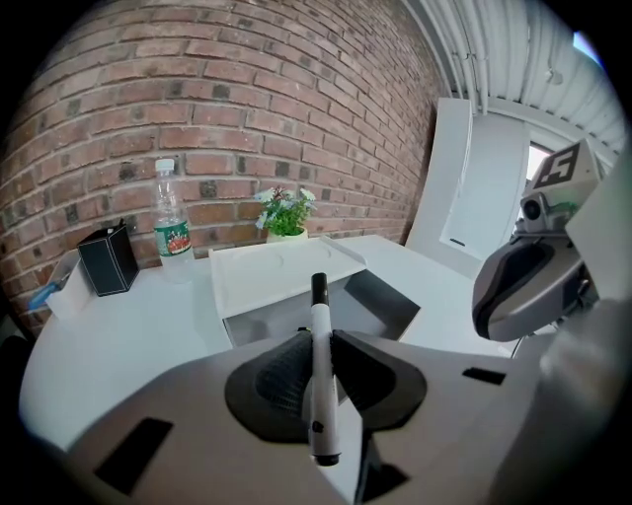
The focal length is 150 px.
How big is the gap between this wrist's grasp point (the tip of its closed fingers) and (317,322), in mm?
11

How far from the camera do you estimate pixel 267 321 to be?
19.4 cm

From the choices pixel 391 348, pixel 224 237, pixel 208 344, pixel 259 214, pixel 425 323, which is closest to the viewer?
pixel 391 348

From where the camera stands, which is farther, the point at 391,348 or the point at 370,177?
the point at 370,177

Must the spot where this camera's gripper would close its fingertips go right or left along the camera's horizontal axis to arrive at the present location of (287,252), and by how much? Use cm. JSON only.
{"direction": "left", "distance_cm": 6.4}

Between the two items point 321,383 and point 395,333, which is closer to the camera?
point 321,383

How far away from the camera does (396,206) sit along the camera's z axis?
36.10 inches

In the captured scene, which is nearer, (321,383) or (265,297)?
(321,383)

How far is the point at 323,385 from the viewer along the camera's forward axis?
0.086 metres

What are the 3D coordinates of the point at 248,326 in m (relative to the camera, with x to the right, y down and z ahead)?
(-0.092, 0.094, 0.173)

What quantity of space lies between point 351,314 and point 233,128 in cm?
46.8

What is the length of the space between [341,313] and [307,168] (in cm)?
42.0

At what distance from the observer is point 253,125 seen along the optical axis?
27.8 centimetres

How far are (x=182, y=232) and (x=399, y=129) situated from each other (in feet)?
3.319

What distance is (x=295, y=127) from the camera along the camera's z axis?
341 mm

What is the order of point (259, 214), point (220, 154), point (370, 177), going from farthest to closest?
1. point (370, 177)
2. point (259, 214)
3. point (220, 154)

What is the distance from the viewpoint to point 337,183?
52.6 cm

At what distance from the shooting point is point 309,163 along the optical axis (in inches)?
16.59

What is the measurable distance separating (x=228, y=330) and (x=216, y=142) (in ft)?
1.248

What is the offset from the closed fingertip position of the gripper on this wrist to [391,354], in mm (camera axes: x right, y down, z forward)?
(29, -2, -46)

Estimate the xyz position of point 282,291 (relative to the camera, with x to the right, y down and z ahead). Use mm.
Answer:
(-43, 44, 173)

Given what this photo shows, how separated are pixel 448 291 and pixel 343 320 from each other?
36.7 centimetres

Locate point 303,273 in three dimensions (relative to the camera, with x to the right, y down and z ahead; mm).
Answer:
(-23, 28, 215)

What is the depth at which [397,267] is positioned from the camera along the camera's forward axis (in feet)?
1.464

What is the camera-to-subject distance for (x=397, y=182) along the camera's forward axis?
31.68 inches

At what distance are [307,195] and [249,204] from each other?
0.181 m

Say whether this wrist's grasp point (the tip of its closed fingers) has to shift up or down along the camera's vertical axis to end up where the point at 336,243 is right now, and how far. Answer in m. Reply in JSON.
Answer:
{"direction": "up", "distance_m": 0.079}
